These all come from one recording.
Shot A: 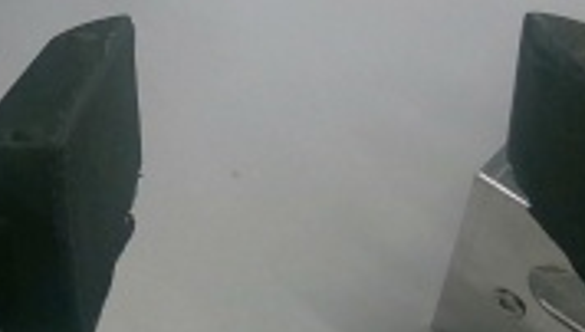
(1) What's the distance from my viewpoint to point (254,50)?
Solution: About 28.5 cm
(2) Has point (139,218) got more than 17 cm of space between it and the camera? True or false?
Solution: True
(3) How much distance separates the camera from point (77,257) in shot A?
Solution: About 7.6 cm
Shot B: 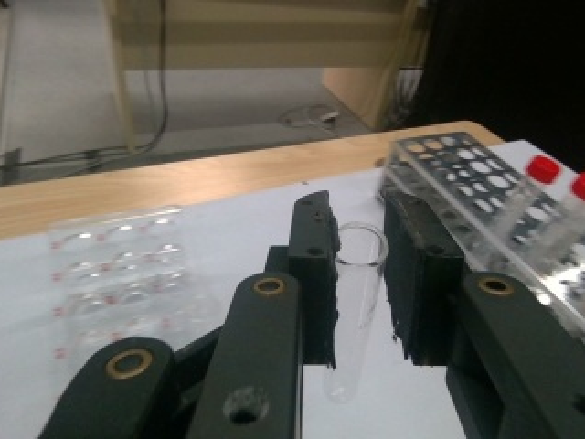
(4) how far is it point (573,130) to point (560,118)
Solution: About 5.5 cm
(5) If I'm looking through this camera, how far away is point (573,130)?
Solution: About 107.3 cm
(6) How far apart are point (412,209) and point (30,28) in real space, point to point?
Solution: About 302.0 cm
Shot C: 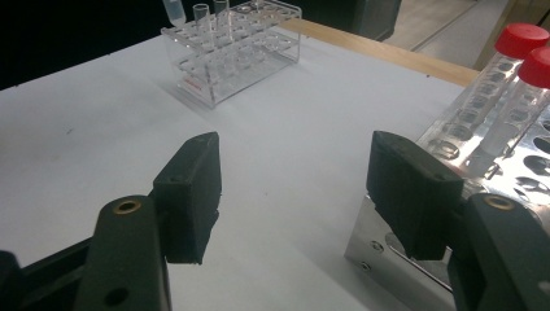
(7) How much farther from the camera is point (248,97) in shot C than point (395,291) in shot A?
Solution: 12.5 cm
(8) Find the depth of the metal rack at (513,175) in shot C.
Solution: About 15.8 cm
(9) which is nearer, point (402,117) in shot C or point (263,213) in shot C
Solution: Point (263,213) in shot C
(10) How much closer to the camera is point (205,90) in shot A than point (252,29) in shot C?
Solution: 5.6 cm
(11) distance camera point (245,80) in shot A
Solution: About 27.5 cm
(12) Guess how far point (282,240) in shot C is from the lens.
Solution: About 21.4 cm
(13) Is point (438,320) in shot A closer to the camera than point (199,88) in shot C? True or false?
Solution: True
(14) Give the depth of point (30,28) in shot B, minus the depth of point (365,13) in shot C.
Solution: 91.8 cm
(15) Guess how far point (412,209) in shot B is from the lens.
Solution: About 9.9 cm
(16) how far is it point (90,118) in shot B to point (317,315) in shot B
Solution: About 195.8 cm
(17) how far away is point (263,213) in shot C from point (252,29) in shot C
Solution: About 21.8 cm
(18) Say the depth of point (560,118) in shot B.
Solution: About 110.2 cm
